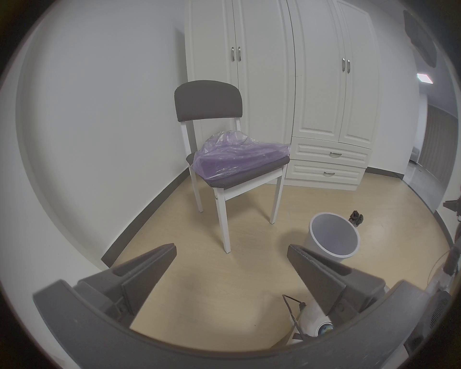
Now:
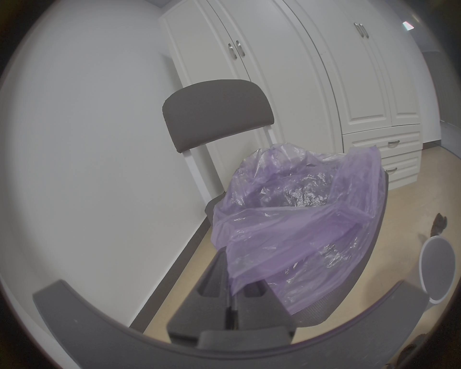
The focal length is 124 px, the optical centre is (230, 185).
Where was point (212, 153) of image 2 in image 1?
[195, 126]
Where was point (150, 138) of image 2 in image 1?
[151, 102]
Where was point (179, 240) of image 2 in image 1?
[156, 186]
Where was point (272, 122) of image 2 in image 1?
[240, 116]
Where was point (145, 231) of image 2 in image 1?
[135, 172]
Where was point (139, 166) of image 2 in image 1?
[139, 122]
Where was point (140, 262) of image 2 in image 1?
[127, 194]
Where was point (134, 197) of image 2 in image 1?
[132, 145]
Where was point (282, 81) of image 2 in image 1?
[260, 88]
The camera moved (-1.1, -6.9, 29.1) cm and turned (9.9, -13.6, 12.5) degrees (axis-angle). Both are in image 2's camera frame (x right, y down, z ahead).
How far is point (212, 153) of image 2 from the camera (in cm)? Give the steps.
Match in image 1: (195, 126)
Lens distortion: small
Corrected for the turn = (195, 126) rotated by (-9.9, 13.6, -12.5) degrees = (218, 157)
Parallax in x = 218 - 212 = 6 px, too small to triangulate
Depth ≈ 80.1 cm
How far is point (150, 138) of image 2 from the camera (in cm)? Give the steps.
Match in image 1: (151, 102)
Lens distortion: too large to triangulate
Depth ≈ 64.8 cm
